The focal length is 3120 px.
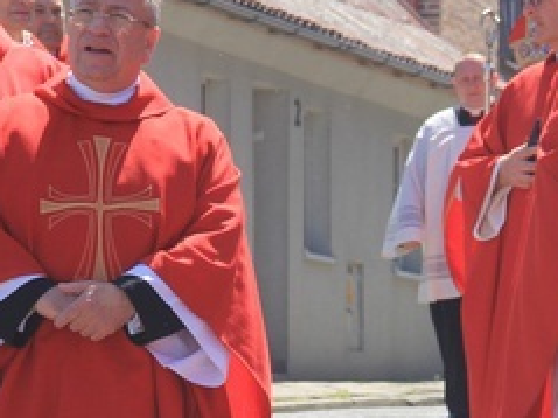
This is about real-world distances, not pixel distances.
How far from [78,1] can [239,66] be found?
21550mm

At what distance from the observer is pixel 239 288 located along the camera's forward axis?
7461mm

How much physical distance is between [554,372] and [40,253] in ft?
4.50

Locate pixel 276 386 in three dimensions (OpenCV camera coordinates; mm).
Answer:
(-20, 1457, 25609)

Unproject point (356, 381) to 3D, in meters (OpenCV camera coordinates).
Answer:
(0.77, 1.73, 31.14)

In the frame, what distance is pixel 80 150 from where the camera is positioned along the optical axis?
727 centimetres

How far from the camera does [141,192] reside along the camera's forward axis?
7275mm

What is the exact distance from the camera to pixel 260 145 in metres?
30.3

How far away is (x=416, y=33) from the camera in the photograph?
3554cm

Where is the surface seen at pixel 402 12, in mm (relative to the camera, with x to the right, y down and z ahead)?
(1429, -2263, 36086)

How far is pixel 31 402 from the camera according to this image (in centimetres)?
712

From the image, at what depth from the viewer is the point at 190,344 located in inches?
287

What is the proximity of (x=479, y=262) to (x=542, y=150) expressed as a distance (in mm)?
3068

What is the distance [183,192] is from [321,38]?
863 inches

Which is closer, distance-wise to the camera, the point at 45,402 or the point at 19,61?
the point at 45,402

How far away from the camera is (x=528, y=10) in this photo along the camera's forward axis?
32.5ft

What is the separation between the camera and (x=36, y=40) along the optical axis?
32.2 feet

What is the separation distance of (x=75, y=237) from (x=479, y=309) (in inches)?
101

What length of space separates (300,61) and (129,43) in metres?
22.8
